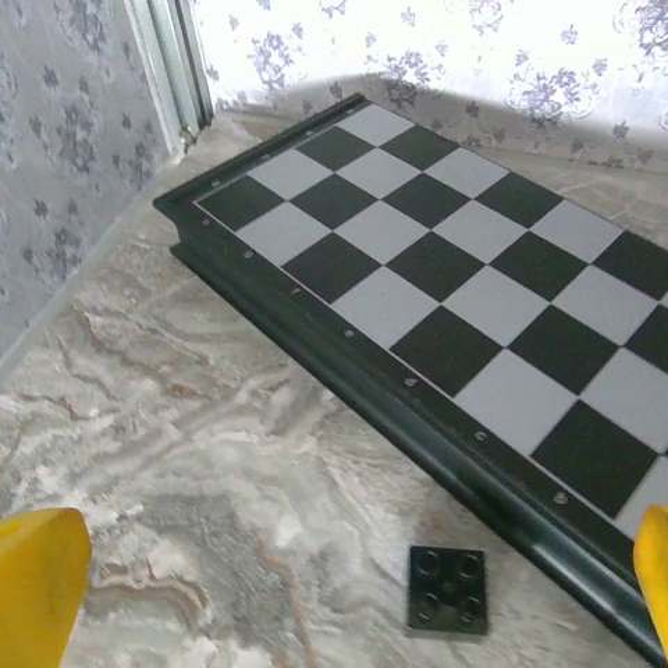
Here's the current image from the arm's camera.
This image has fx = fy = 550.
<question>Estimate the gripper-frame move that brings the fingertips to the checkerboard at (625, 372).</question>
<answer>Right by 12.4 centimeters, down by 5.2 centimeters and forward by 15.2 centimeters</answer>
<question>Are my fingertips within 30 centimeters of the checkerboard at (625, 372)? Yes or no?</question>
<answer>Yes</answer>
